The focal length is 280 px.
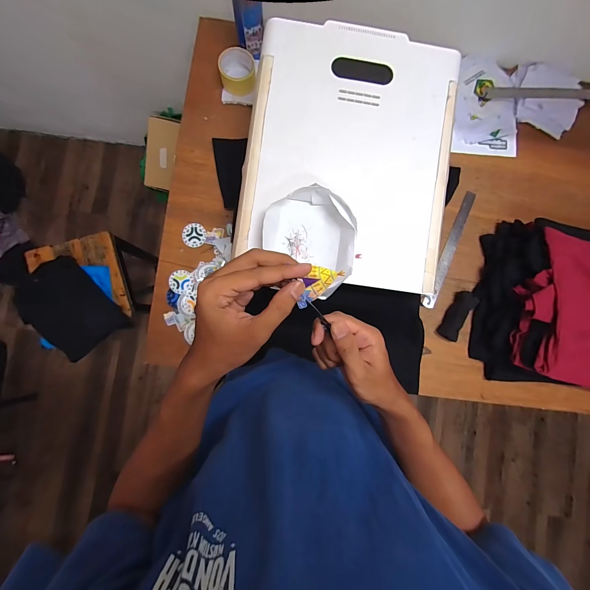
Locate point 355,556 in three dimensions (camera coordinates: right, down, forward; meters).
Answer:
(0.048, 0.207, 0.222)

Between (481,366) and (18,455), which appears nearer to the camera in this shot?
(481,366)

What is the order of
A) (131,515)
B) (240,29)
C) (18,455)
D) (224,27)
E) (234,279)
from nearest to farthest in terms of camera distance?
(234,279) → (131,515) → (240,29) → (224,27) → (18,455)

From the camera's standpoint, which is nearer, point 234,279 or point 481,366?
point 234,279

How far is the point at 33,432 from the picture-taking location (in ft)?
4.53

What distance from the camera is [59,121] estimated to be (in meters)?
1.49

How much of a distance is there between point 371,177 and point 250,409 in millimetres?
474

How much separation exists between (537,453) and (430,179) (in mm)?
1788

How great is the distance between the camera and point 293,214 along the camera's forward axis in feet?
1.75

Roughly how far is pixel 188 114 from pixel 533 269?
888mm

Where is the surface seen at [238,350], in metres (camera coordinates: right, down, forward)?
(-0.052, 0.051, 0.258)

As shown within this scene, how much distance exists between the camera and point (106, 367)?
1.40 m

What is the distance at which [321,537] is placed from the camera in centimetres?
22.9

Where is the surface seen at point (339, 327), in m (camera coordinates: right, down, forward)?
(0.046, 0.033, 0.286)

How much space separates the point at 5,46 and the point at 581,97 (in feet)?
7.17

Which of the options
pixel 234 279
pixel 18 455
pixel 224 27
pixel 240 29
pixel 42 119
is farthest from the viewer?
pixel 42 119

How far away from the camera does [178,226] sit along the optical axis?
0.69 metres

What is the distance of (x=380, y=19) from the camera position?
872 millimetres

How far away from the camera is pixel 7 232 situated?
143.4cm

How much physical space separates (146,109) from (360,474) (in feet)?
6.18

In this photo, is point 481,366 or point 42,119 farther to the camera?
point 42,119

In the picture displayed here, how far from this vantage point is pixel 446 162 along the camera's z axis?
21.78 inches

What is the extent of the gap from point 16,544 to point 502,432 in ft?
8.31
